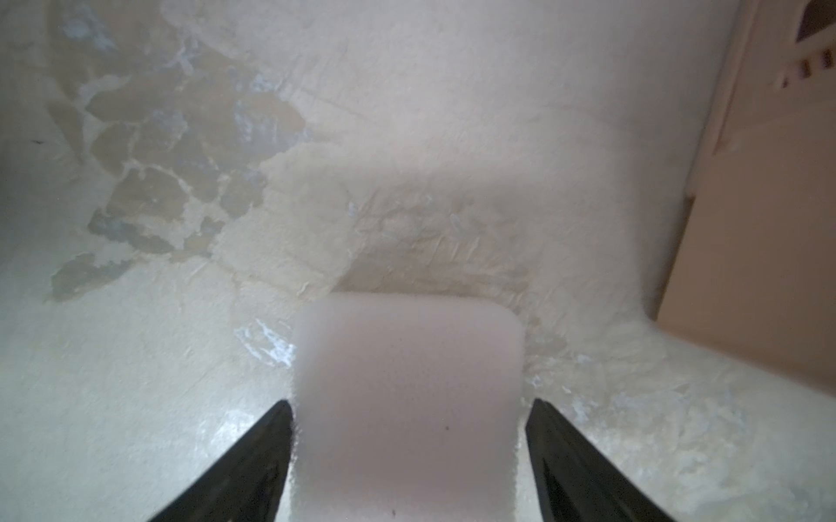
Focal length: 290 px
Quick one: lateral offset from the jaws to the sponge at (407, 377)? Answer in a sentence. Relative to the jaws, the side-to-side position of the sponge is 2 millimetres left.
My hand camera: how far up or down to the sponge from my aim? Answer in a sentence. In the gripper's frame, the sponge sits relative to its pointing line, up or down, at 17 millimetres up.
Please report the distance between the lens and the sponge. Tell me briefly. The camera is separated from the sponge by 90 millimetres.
